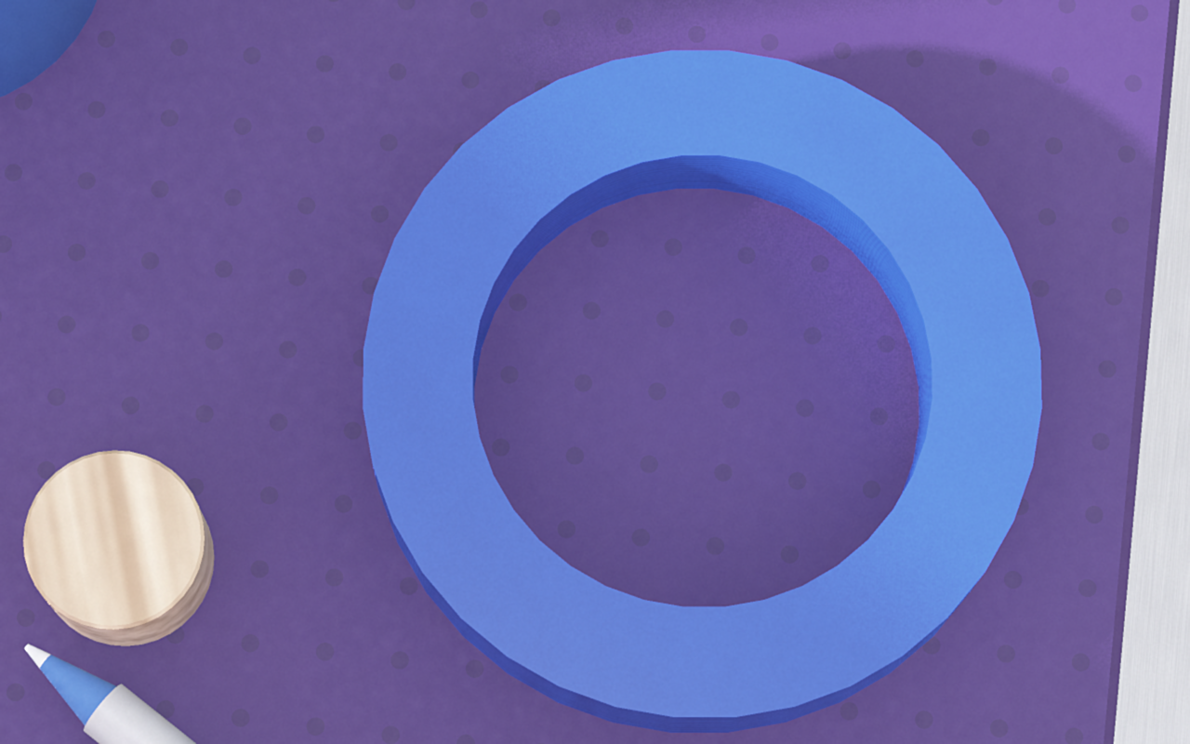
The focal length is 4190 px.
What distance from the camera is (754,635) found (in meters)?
0.683

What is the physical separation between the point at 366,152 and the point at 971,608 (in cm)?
13.0

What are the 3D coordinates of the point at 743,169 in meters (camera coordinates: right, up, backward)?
(0.025, 0.034, -0.705)

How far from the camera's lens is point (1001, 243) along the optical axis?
69.6 cm

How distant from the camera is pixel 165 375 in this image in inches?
28.12

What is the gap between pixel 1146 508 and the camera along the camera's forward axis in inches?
54.58

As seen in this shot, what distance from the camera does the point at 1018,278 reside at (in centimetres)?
69.5

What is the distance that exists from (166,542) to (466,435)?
5.2 cm

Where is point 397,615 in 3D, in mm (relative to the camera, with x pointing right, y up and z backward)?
(-33, -41, -707)

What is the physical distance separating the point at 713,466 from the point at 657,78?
2.63 inches

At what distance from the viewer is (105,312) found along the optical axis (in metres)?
0.716

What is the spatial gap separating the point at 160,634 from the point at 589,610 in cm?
7.4

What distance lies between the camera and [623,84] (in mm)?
700

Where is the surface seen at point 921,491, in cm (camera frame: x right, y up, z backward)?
(5.4, -2.0, -68.8)

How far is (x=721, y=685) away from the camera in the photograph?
681mm

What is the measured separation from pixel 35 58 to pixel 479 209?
0.081 m

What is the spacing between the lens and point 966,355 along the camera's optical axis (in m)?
0.692

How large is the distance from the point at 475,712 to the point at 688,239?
0.089 m

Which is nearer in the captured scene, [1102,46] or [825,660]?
[825,660]
